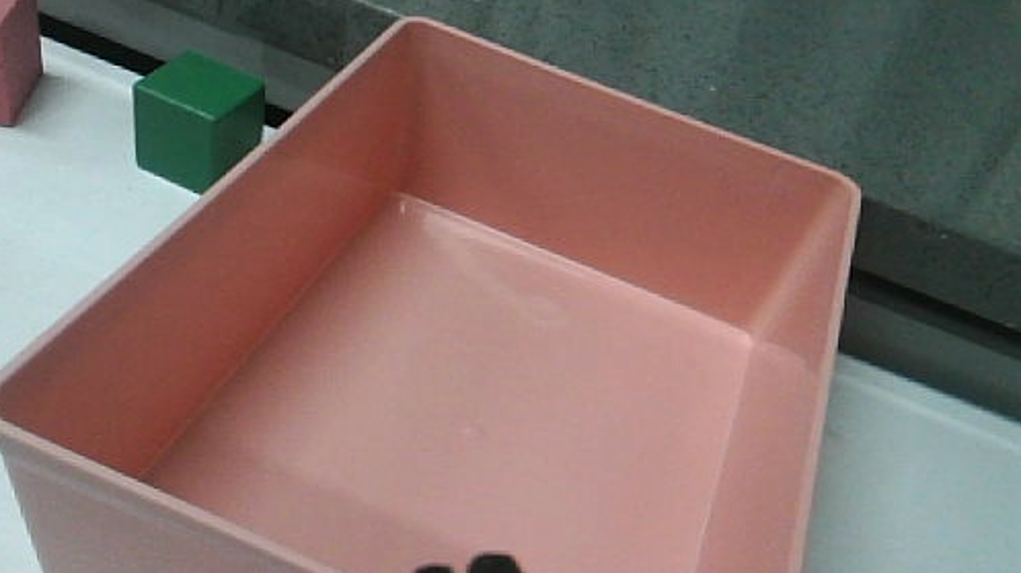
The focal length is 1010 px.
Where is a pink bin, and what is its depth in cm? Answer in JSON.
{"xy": [510, 309], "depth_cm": 52.1}
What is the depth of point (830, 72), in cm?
59.4
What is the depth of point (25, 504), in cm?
31.1
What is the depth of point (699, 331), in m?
0.54
